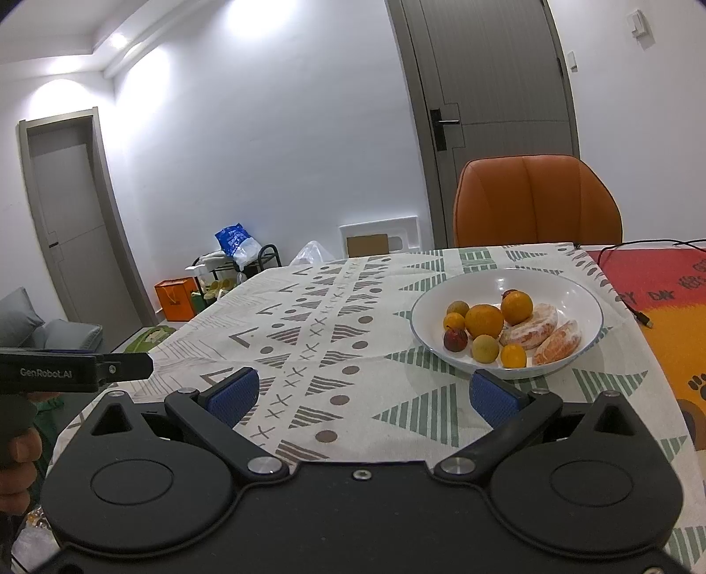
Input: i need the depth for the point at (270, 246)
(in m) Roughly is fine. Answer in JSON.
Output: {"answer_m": 2.0}
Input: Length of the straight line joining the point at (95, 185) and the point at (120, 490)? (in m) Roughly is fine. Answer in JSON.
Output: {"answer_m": 3.1}
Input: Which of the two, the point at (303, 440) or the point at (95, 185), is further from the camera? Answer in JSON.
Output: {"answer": "point at (95, 185)"}
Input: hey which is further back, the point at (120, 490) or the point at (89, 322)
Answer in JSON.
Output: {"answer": "point at (89, 322)"}
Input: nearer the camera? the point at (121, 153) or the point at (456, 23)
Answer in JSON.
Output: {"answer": "point at (456, 23)"}
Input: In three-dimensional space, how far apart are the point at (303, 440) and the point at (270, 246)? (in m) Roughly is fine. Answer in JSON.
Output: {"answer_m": 1.9}
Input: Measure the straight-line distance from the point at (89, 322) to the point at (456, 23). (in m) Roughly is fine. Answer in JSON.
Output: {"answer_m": 3.2}
